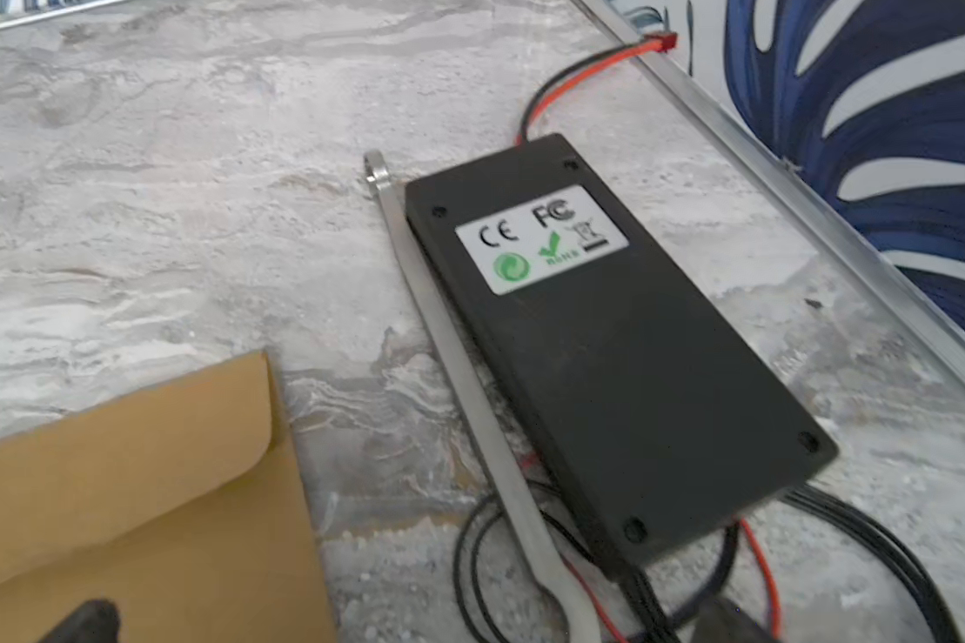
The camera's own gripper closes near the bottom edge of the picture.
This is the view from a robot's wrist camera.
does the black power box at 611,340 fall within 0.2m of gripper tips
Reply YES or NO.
YES.
